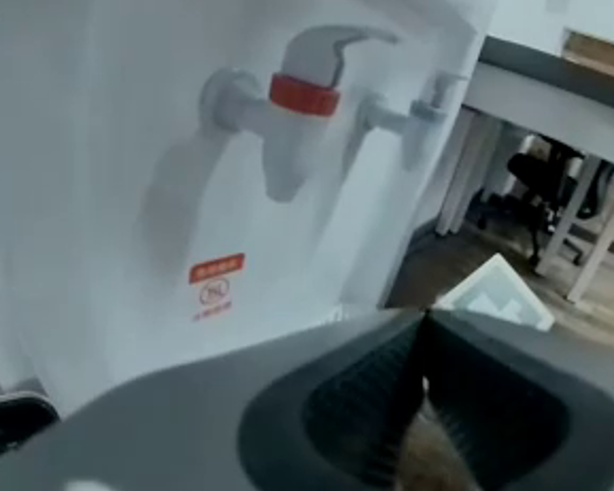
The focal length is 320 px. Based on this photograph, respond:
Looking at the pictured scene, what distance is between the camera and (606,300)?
1.067 m

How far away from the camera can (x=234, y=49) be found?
11.5cm

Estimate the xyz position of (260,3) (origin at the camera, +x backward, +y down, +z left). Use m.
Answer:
(-0.106, -0.092, 0.025)

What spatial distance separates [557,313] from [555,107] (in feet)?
3.792

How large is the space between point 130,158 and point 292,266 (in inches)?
5.56

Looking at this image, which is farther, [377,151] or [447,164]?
[447,164]

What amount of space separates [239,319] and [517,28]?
1.587 m

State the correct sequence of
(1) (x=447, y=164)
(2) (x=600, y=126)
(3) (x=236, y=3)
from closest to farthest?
(3) (x=236, y=3)
(2) (x=600, y=126)
(1) (x=447, y=164)

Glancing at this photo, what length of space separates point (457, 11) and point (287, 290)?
23.7 cm

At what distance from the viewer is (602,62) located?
3.759 feet

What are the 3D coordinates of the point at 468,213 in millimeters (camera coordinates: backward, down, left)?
(-1566, -141, -848)

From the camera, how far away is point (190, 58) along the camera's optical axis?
10.8 cm

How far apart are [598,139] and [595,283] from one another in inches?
58.70

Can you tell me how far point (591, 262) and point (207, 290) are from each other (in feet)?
4.876

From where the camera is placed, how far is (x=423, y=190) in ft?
0.898

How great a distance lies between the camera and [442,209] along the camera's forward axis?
4.279ft

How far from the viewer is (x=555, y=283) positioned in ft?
3.800

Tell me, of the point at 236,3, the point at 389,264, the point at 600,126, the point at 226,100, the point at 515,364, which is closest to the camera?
the point at 515,364

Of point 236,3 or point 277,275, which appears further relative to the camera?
point 277,275

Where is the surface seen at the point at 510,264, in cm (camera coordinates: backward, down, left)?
(-125.1, 12.8, -87.7)

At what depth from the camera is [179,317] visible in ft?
0.618

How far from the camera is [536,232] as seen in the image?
135.9 centimetres

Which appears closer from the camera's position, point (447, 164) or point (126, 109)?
point (126, 109)
